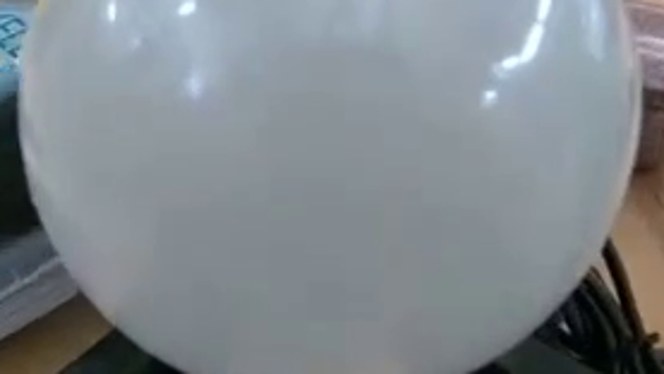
(1) how far between the point at x=332, y=97 and pixel x=77, y=133
[cm] Answer in JSON.
Solution: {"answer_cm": 2.1}
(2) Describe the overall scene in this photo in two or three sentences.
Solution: A glossy, rounded, whitish-grey object fills most of the view, with bright reflections near its top. Black cords are bunched behind it at the lower right. Parts of other blurry items and a brownish surface show around the edges.
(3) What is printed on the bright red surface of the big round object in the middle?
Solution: The big round object is whitish-grey rather than red, and no print is visible on it.
(4) Give the depth of pixel x=516, y=104 relative to the camera. [cm] Answer in JSON.
Solution: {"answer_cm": 6.1}
(5) how far away is pixel x=77, y=133 from the camera in this shot
[cm] Answer in JSON.
Solution: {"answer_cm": 6.2}
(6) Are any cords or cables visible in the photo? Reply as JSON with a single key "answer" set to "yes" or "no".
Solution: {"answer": "yes"}
(7) Figure out whether pixel x=648, y=135 or the point at x=332, y=97 is nearer the camera. Answer in JSON.
Solution: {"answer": "point at x=332, y=97"}
